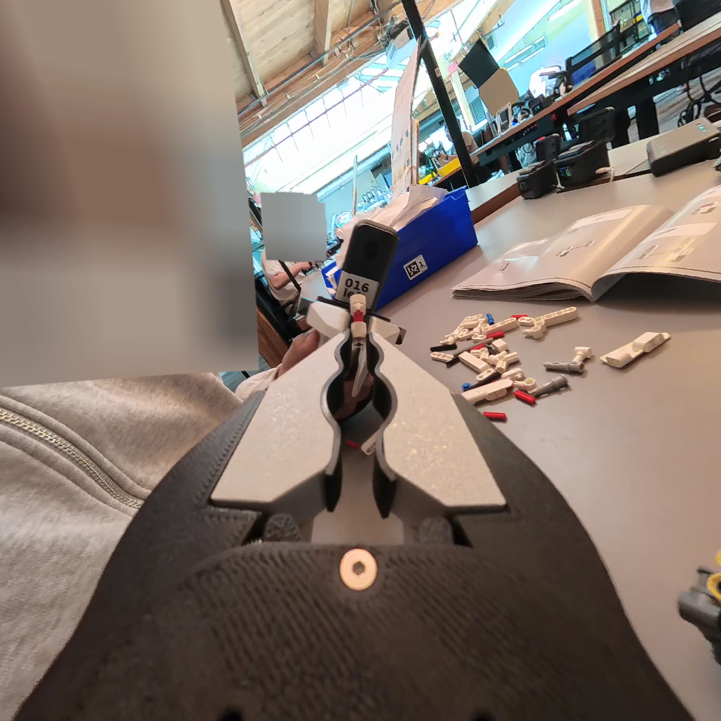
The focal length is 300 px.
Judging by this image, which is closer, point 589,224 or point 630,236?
point 630,236

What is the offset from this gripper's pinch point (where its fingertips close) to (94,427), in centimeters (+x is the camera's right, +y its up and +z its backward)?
(-15.6, -5.4, -2.5)

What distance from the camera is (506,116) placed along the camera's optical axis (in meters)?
2.321

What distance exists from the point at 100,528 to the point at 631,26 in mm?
3997

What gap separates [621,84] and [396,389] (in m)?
2.264

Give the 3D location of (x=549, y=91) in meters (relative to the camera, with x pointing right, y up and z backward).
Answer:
(1.306, 1.865, -2.094)

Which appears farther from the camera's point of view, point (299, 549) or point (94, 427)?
point (94, 427)

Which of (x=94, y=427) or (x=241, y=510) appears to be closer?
(x=241, y=510)

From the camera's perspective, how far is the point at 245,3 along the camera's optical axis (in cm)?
340.4

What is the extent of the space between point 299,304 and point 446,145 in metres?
5.189

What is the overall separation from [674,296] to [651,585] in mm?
202

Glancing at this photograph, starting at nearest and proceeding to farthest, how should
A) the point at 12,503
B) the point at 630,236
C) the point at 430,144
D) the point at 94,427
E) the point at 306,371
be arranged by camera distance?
the point at 306,371
the point at 12,503
the point at 94,427
the point at 630,236
the point at 430,144

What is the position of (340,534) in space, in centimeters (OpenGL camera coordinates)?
(-1.3, -11.5, -20.1)

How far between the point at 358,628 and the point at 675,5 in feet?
14.458

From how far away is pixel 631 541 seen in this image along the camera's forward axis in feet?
0.399

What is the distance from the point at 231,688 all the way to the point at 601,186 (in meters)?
0.662

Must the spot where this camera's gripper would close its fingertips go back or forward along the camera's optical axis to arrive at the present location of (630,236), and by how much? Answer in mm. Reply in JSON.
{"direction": "forward", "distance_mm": 121}

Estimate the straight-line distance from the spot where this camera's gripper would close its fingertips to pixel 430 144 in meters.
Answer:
5.245

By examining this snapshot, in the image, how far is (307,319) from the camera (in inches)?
8.00

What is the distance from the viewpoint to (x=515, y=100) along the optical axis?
2.159 metres

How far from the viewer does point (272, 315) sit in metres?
1.855

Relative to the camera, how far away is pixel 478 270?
46.2 cm

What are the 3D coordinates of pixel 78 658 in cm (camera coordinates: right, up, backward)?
(-4.1, -4.3, -4.4)

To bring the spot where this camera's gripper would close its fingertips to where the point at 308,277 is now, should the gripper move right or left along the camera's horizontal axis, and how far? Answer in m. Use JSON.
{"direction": "left", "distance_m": 0.288}

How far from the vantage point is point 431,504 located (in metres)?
0.065

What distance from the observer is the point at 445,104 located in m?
1.347

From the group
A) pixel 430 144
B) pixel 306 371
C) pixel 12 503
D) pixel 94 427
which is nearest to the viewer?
pixel 306 371
